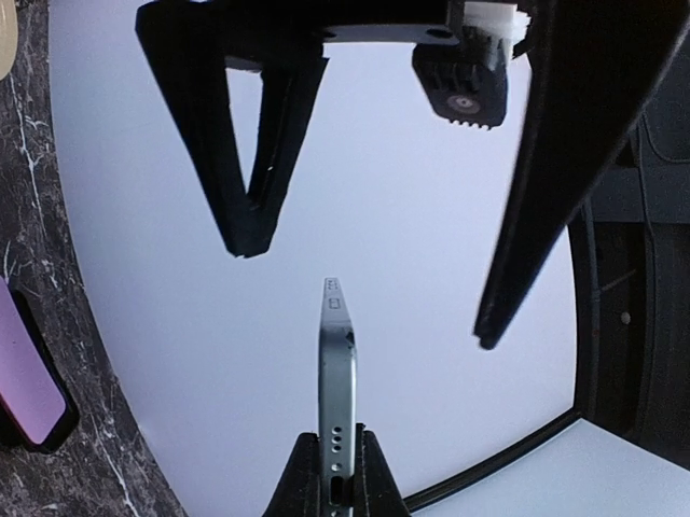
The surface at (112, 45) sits 47 cm from the camera.
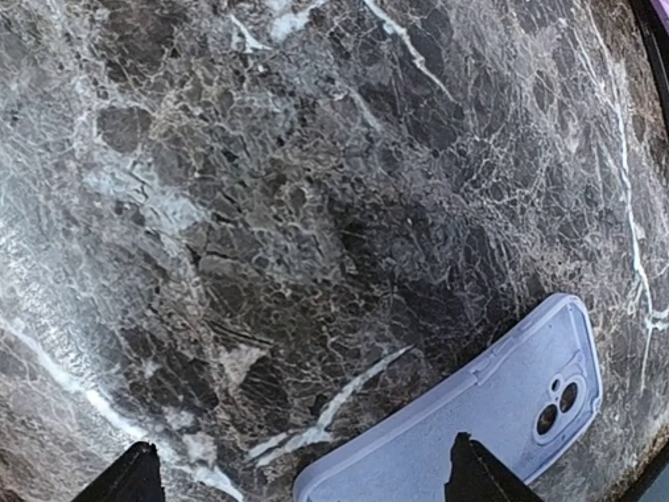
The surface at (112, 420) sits 13 cm from the camera.
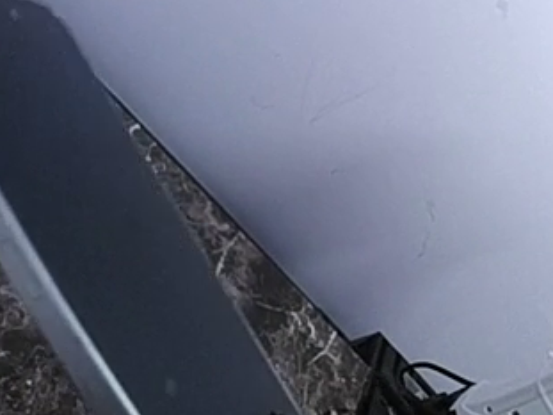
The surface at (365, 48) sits 68 cm from the camera.
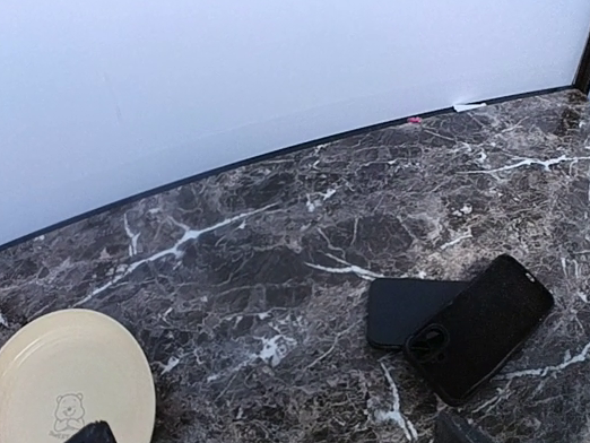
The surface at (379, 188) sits 44 cm from the camera.
